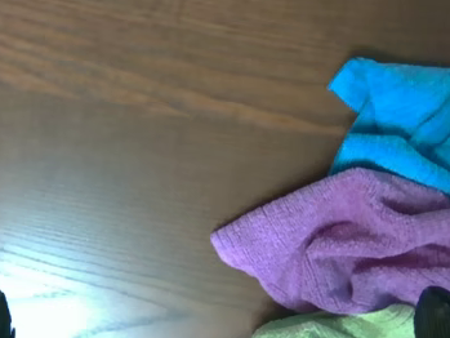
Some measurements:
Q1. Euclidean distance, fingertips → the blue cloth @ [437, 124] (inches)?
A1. 13.7

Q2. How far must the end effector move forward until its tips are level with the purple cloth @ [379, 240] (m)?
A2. 0.212

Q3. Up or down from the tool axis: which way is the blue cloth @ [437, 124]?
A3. down

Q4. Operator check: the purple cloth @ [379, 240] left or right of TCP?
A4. right

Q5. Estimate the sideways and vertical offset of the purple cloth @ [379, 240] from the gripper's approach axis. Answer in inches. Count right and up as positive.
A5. (5.5, -4.8)

